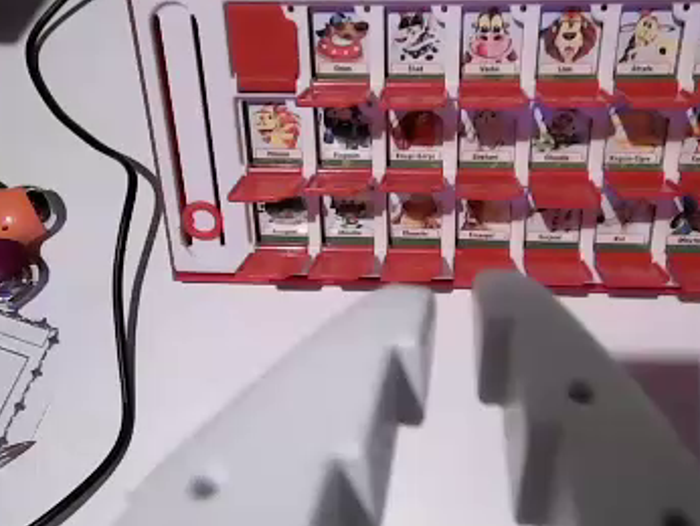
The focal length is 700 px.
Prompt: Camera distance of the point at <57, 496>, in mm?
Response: 325 mm

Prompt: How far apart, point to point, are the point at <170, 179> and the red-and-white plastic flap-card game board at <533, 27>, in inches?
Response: 6.7 in

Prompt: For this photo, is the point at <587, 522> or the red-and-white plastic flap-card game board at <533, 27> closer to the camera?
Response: The point at <587, 522>

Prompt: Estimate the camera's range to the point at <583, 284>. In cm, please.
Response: 30.0 cm

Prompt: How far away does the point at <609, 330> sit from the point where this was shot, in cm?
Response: 31.5 cm

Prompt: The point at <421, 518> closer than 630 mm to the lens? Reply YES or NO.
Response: YES

